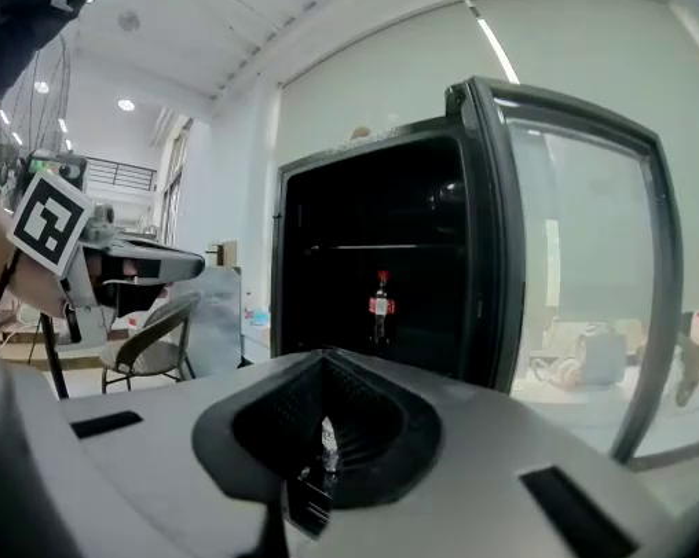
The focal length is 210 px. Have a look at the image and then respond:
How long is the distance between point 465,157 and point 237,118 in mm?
2190

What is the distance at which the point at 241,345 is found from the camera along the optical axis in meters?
1.408

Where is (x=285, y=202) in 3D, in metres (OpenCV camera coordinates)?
(-0.126, -0.152, 0.381)

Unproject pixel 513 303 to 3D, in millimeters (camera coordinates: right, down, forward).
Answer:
(148, 24, 165)

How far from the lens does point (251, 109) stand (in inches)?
52.36

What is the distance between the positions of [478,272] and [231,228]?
1.684 m

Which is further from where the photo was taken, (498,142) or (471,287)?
(471,287)

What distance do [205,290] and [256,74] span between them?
2.059m

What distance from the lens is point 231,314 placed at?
4.357 ft

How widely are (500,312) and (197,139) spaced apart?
3422 mm

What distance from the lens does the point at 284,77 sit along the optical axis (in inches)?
49.94

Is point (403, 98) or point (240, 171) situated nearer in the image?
point (403, 98)

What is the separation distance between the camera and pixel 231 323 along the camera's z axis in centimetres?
133.0

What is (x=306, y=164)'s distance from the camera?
13.85 inches

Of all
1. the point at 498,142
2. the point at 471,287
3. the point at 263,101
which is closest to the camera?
the point at 498,142

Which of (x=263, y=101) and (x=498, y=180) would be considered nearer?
(x=498, y=180)

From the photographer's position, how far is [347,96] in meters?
1.046

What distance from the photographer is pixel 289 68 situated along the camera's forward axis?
1.189m

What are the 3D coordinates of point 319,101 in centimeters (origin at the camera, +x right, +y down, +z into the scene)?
(-18.0, -126.5, 115.9)

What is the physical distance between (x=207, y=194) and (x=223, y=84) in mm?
1345

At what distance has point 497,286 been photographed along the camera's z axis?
185mm

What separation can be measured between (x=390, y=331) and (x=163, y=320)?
2.560 ft

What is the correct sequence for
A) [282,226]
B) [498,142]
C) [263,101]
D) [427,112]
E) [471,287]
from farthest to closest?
[263,101], [427,112], [282,226], [471,287], [498,142]
